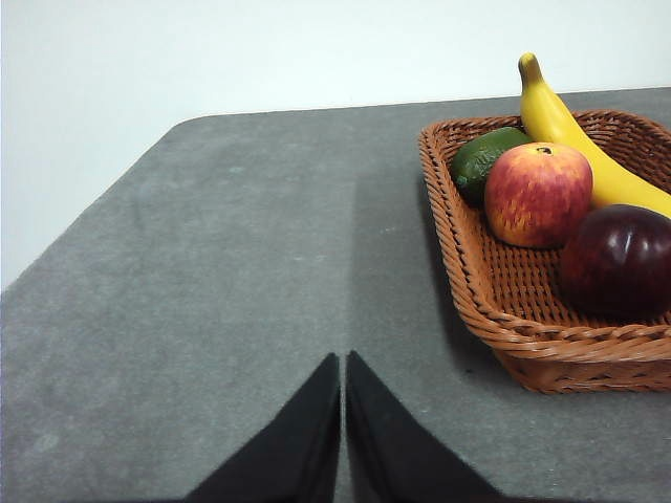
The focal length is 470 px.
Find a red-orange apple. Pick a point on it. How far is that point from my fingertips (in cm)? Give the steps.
Where the fingertips would meet: at (347, 366), depth ≈ 12.3 cm
Red-orange apple: at (539, 182), depth ≈ 30.7 cm
Ahead = object depth - fingertip depth = 30.7 - 12.3 = 18.4 cm
Right of the fingertips ≈ 12.5 cm
Down from the fingertips ≈ -7.4 cm
Total distance = √(ahead² + right² + down²) = √(18.4² + 12.5² + (-7.4)²) = 23.4 cm
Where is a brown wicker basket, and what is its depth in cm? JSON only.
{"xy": [556, 348], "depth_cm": 19.9}
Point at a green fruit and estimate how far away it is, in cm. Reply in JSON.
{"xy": [474, 159], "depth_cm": 37.2}
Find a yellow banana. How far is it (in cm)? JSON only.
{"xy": [548, 121], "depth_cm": 37.7}
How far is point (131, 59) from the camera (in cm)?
68.1
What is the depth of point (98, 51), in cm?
67.8
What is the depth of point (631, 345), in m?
0.196
